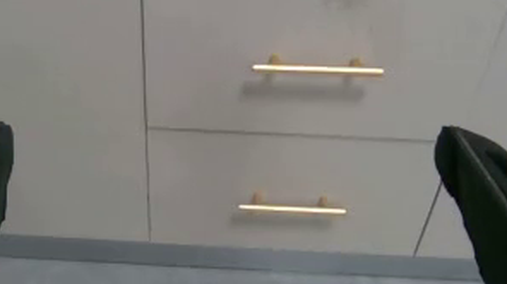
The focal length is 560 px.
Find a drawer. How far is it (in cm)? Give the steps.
Location: (233, 12)
Endpoints: (146, 43), (487, 57)
Size in the image = sqrt((487 - 146)^2 + (57 - 43)^2) = 341 px
Real size: about 40.7 cm
Distance from the camera = focal length * real size / size in the image = 560 * 40.7 / 341 = 66.8 cm
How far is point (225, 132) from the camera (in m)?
0.75
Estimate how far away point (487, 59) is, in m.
0.67
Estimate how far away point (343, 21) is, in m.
0.64
